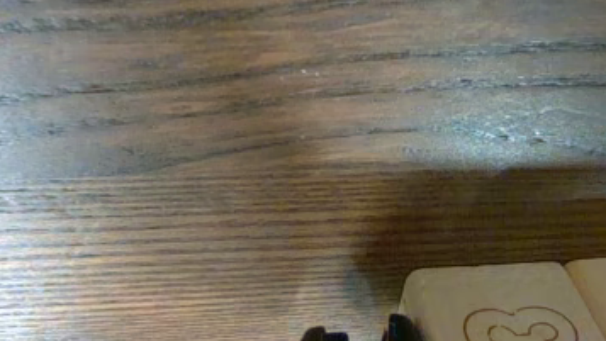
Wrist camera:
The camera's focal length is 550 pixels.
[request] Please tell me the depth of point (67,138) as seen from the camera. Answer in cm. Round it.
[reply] 8 cm.
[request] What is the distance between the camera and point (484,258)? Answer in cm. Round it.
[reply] 10 cm.
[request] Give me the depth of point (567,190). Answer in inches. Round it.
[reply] 3 in.
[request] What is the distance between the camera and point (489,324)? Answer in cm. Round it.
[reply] 9 cm.
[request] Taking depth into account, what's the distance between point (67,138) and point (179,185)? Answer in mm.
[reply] 16 mm.
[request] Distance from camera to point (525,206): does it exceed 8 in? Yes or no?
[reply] No.
